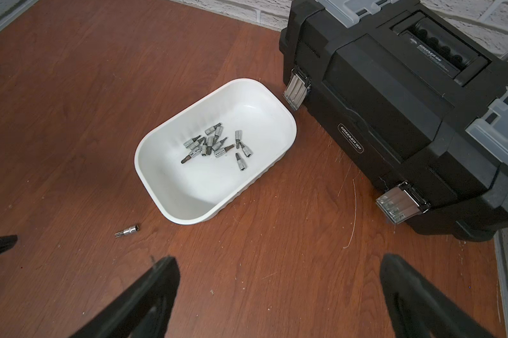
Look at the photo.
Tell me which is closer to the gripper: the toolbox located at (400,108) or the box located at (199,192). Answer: The toolbox.
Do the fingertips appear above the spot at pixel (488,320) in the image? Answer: Yes.
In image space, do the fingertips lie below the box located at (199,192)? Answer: Yes.
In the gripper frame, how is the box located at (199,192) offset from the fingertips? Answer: Left: 145 mm, down: 143 mm, forward: 237 mm.
